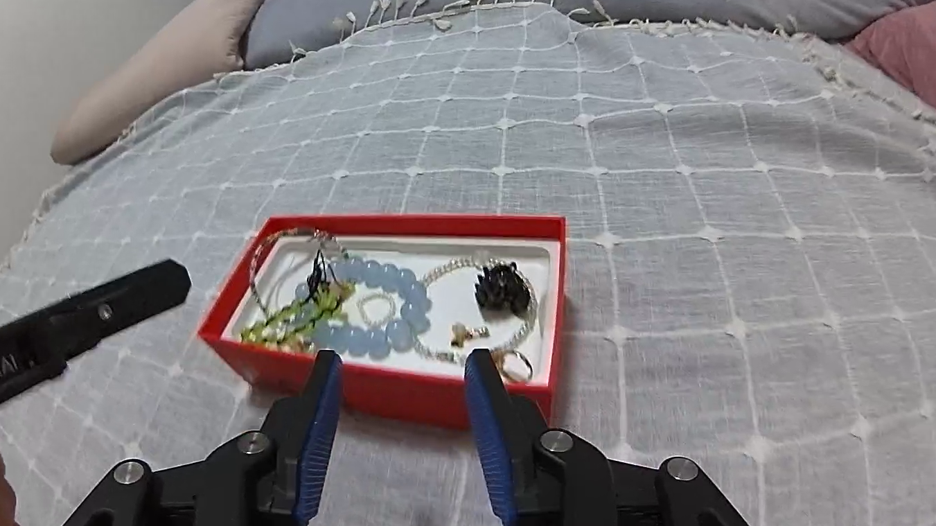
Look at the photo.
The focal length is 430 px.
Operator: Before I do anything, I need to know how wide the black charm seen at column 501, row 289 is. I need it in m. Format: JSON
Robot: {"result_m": 0.024}
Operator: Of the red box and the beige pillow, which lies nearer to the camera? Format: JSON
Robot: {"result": "red box"}
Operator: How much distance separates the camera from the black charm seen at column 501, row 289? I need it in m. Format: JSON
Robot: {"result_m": 0.187}
